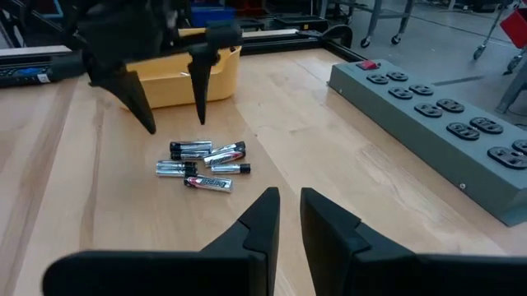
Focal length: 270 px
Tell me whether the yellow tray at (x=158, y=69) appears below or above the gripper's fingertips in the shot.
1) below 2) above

2

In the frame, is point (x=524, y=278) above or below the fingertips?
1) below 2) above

1

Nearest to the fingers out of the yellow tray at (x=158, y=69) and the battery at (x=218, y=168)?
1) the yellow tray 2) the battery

2

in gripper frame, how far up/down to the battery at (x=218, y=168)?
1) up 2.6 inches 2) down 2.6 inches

2

